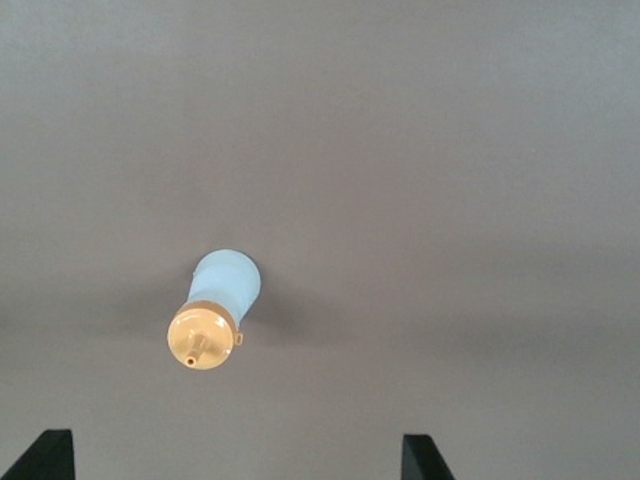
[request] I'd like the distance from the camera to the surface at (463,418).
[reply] 25.0 inches
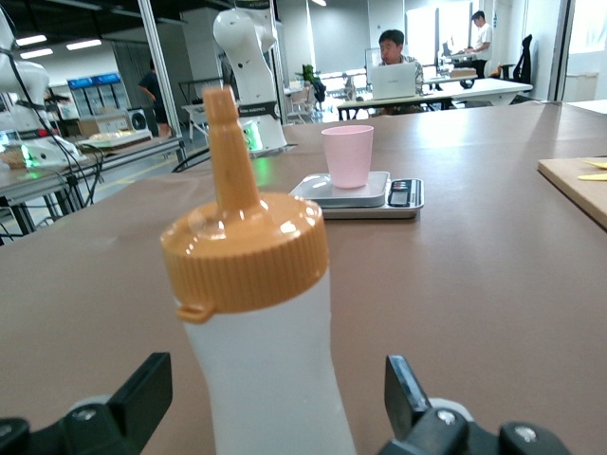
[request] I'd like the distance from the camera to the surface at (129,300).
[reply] 15.6 inches
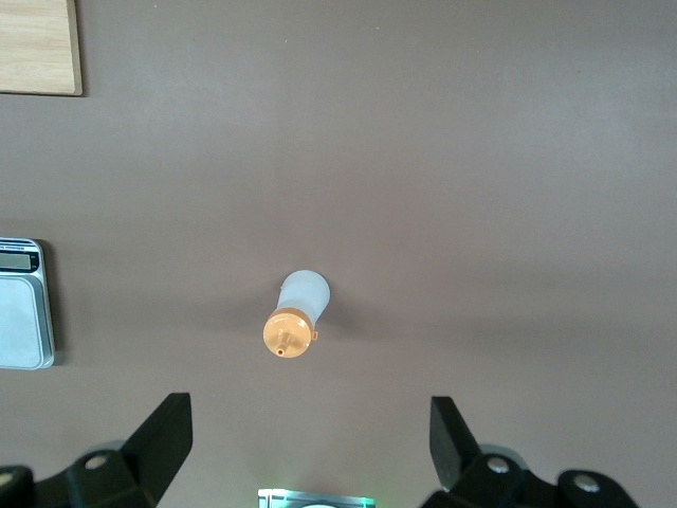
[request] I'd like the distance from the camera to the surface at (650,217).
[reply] 21.7 inches
